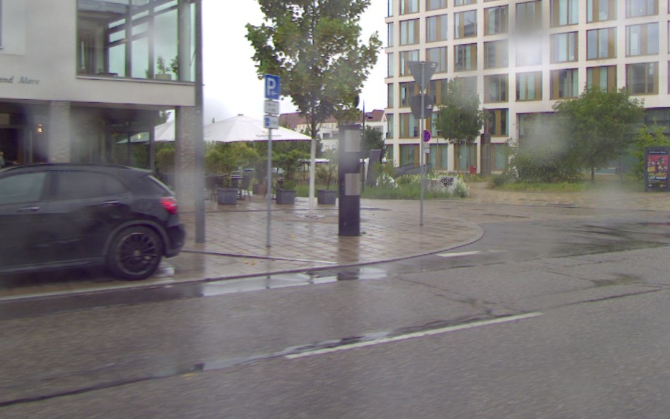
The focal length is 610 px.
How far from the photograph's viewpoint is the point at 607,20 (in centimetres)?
5388

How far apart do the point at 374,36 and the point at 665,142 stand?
79.5 feet

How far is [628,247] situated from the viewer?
11.2 meters

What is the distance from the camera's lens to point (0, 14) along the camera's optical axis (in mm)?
15434

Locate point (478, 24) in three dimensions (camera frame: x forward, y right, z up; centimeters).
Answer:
(6074, 1443, 1786)

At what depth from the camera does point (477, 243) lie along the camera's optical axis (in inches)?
448

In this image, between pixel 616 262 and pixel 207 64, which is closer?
pixel 616 262

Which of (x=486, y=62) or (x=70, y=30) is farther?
(x=486, y=62)

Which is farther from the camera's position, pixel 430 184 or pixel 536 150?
pixel 536 150

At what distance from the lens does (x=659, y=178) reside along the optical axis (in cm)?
3328

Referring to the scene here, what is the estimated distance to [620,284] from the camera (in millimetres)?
7893

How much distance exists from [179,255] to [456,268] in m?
3.87

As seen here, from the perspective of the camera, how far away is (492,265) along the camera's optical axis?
30.1ft

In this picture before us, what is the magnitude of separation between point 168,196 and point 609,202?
19319 mm

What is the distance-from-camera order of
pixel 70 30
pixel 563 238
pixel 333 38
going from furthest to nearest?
pixel 70 30 > pixel 333 38 > pixel 563 238

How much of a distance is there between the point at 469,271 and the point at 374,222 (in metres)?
5.51

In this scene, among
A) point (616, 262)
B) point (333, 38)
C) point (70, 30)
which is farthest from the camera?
point (70, 30)

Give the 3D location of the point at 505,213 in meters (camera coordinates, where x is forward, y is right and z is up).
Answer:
(17.22, 4.70, -0.08)

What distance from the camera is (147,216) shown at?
8194 mm

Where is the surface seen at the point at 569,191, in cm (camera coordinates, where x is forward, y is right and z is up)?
(2984, 1125, 89)

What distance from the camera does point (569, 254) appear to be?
406 inches

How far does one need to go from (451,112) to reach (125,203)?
162 ft

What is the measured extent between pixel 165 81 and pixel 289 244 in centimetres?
945
